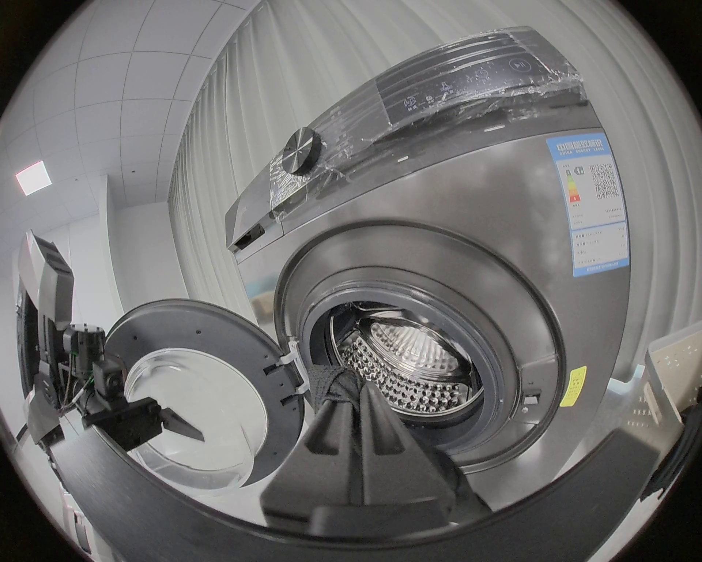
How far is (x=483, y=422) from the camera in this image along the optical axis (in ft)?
0.599

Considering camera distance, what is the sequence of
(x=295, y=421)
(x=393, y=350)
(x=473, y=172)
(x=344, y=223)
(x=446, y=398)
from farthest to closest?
1. (x=393, y=350)
2. (x=446, y=398)
3. (x=295, y=421)
4. (x=344, y=223)
5. (x=473, y=172)

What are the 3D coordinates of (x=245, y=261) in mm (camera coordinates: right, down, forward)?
(-227, -42, 370)

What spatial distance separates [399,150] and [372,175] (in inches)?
1.41

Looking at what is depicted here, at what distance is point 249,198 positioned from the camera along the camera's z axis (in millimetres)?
305

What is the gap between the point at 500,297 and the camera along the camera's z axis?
5.85 inches

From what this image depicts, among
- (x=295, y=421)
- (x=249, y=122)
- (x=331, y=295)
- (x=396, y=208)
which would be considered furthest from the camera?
(x=249, y=122)

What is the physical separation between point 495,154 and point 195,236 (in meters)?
2.653

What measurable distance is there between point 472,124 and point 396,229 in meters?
0.120

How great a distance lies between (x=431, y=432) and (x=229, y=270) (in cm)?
162.5

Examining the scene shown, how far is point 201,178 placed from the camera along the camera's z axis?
1394mm

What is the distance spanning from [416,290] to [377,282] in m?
0.046

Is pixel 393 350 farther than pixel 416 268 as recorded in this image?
Yes

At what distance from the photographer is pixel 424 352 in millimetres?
537

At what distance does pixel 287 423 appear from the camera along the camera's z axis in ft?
1.108

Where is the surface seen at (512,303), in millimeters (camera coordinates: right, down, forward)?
(149, 22, 143)

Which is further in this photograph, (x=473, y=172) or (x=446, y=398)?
(x=446, y=398)

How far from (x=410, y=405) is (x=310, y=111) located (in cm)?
113.6

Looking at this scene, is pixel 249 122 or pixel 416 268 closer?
pixel 416 268

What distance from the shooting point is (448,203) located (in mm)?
147

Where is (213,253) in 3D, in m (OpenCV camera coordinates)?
(-1.301, -0.260, 1.537)

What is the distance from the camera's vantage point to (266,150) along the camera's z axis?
2.619 feet

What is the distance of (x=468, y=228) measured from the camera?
0.145 m
